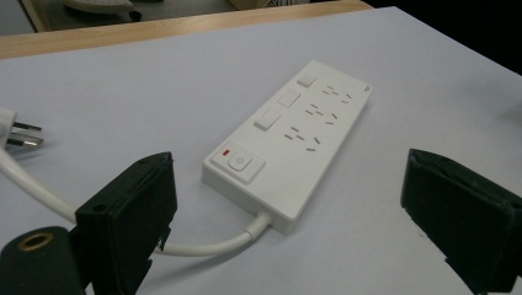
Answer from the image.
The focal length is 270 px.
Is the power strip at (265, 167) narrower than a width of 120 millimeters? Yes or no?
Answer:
yes
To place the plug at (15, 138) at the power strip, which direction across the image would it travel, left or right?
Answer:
right
